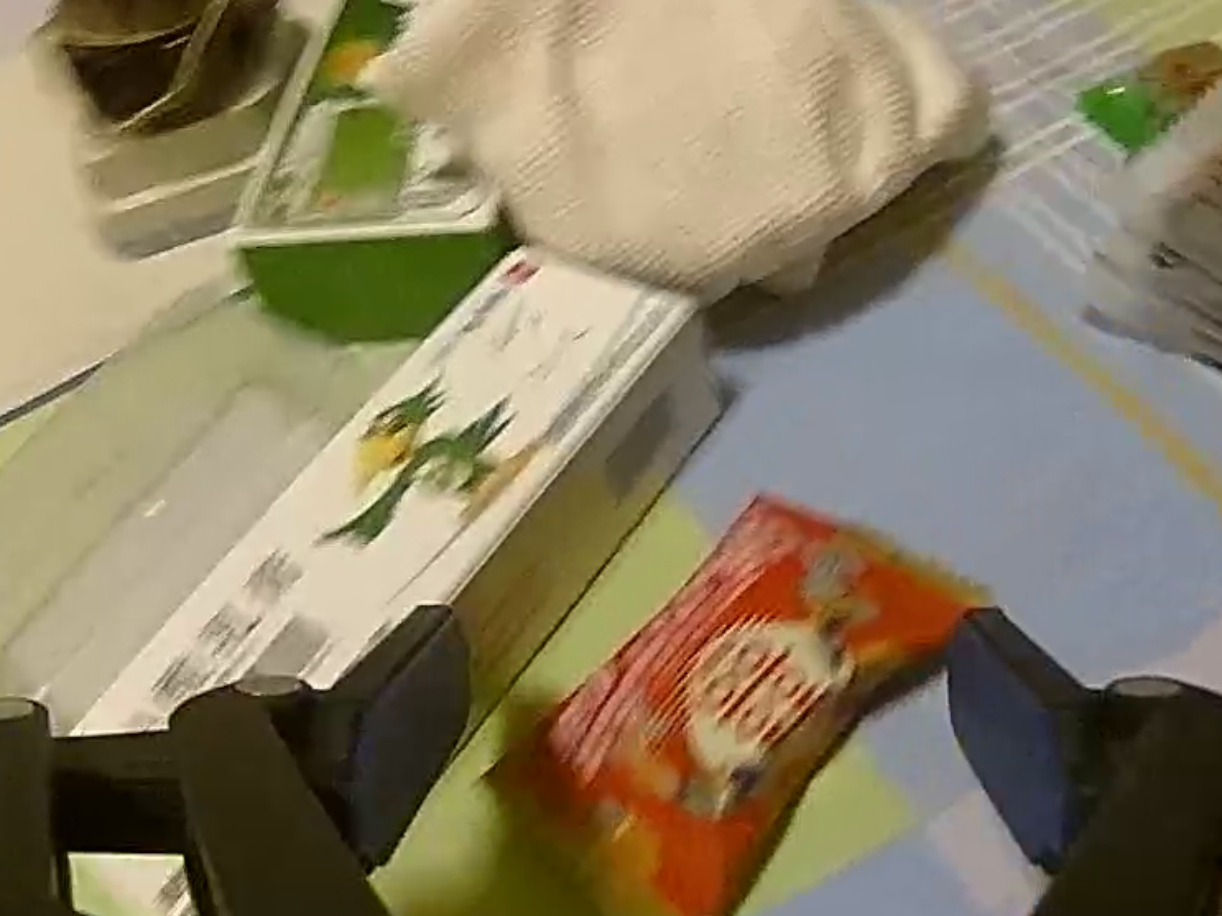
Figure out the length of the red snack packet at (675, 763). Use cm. 6.1
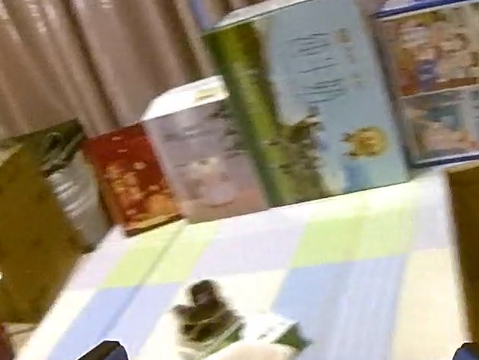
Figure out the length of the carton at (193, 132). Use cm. 20.0
